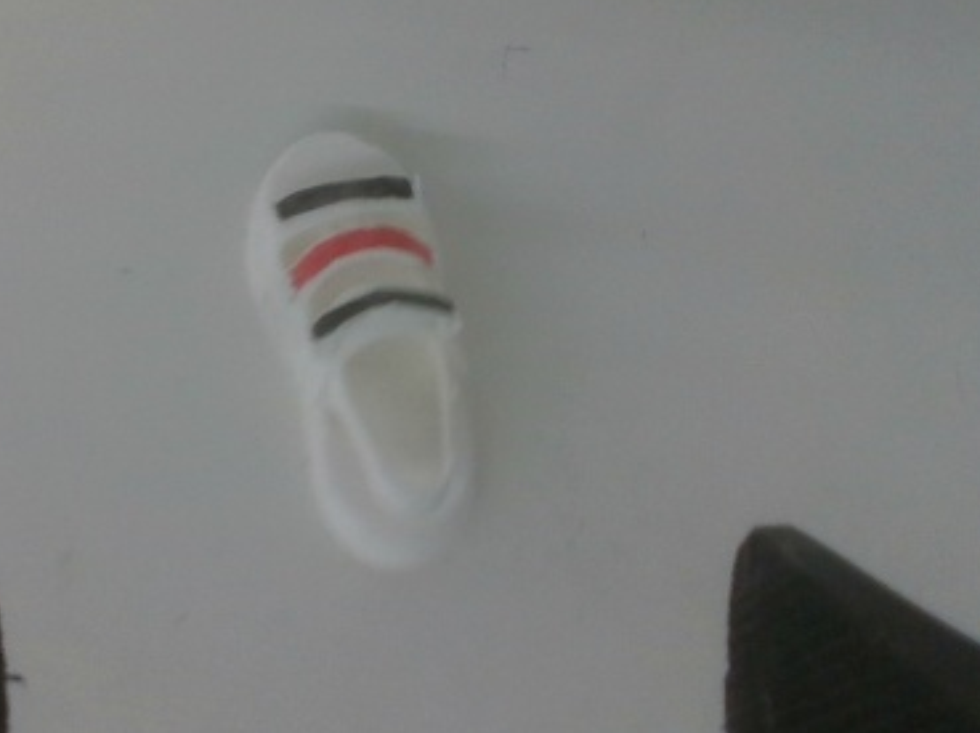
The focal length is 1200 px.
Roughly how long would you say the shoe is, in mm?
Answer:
roughly 137 mm
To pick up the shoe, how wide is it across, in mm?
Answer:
roughly 49 mm
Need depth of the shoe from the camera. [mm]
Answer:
roughly 320 mm
